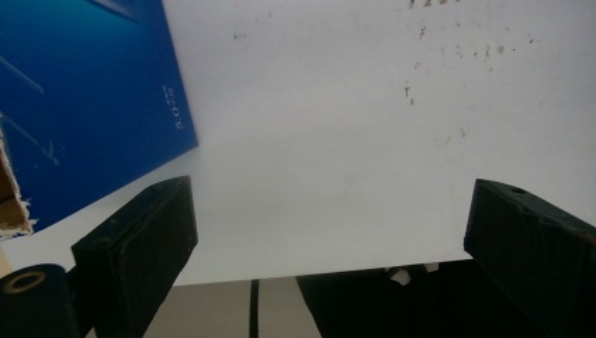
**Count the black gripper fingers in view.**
Two fingers.

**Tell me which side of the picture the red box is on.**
The box is blue, not red, and it is on the left side.

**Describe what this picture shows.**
Two black gripper fingers reach over a white surface with dark marks on it, with part of a blue box at the upper left.

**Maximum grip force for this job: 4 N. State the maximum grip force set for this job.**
The maximum grip force is 4 N.

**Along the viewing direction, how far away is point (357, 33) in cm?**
23.7 centimeters.

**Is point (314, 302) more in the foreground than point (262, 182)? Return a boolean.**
False

